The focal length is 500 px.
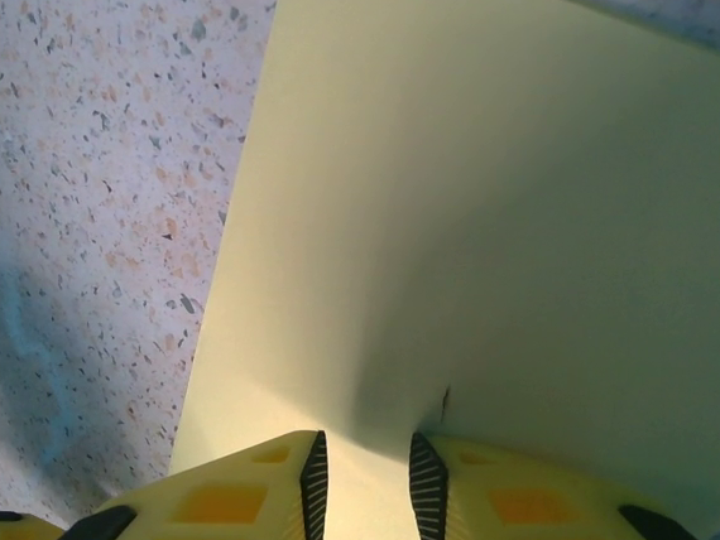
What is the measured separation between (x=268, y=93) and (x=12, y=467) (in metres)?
0.218

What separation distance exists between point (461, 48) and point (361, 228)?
0.032 meters

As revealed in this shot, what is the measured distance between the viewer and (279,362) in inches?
4.11

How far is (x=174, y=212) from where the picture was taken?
108mm

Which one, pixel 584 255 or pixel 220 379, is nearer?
pixel 584 255

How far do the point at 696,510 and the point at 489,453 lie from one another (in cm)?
2.9

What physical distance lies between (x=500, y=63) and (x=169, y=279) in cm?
8.6

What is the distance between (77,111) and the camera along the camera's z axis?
4.53 inches

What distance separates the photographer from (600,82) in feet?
0.196

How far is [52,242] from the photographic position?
139mm

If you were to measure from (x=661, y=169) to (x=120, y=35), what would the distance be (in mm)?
101

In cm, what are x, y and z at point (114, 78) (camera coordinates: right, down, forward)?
(-5.2, -4.1, 10.5)

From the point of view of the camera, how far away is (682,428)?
66 mm

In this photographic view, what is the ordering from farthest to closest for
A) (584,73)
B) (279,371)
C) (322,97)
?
1. (279,371)
2. (322,97)
3. (584,73)

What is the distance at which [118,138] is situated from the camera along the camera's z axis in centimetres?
11.0

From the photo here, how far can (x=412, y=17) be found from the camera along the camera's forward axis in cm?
6.9

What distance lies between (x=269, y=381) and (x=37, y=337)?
0.333ft

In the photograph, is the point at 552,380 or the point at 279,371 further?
the point at 279,371

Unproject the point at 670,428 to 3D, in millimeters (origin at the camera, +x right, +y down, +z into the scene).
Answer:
(43, 22, 67)

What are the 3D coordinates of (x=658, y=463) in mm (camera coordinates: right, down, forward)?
(43, 28, 69)

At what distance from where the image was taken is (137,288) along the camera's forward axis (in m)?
0.124

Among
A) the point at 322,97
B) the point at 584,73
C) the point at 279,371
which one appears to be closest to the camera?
the point at 584,73
